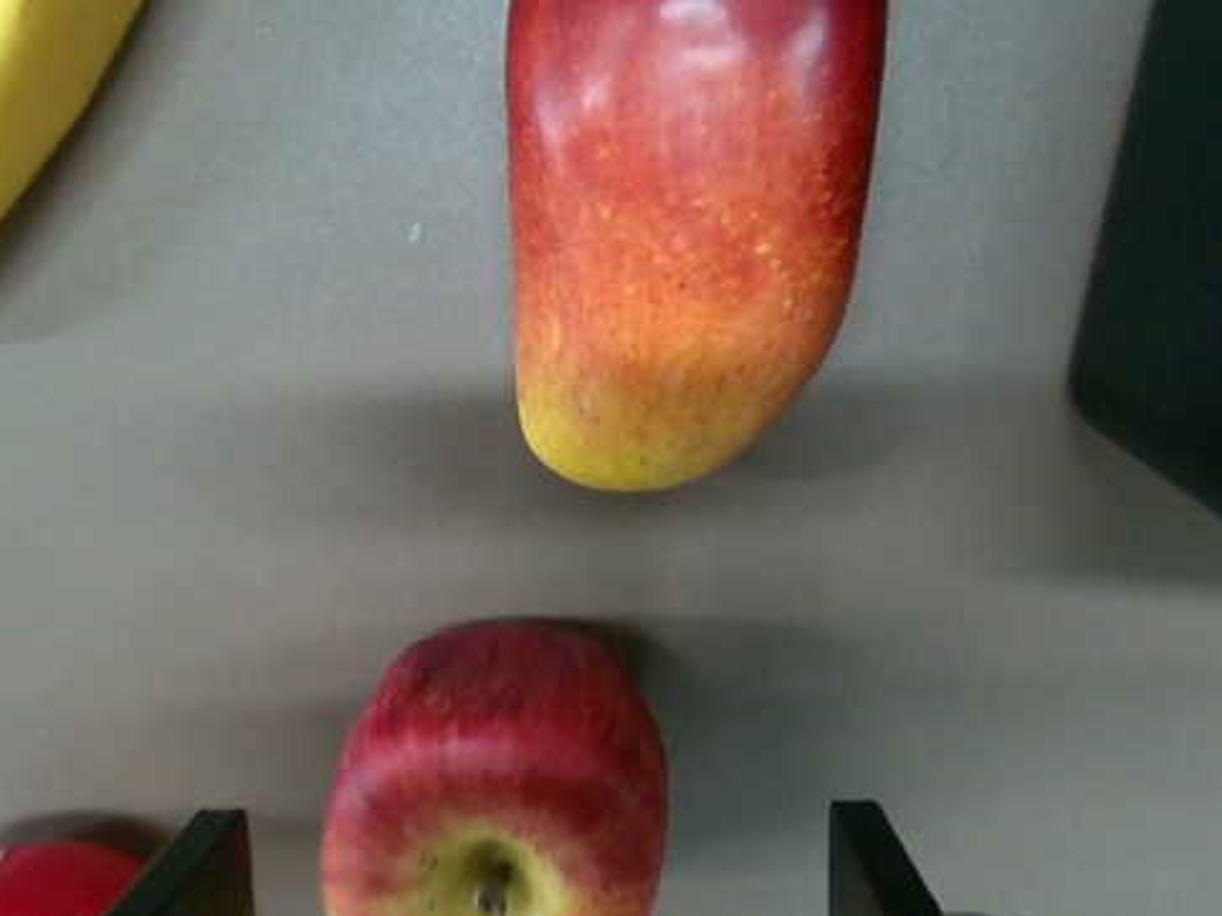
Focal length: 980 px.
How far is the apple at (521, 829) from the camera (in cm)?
17.9
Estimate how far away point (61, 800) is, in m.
0.237
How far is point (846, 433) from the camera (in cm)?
21.4
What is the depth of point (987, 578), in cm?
22.1
